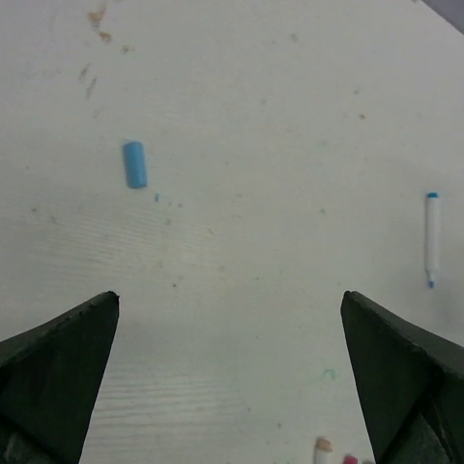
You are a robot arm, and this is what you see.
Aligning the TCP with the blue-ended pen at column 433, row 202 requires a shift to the right.
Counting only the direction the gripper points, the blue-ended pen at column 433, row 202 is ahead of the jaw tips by 24.3 centimeters.
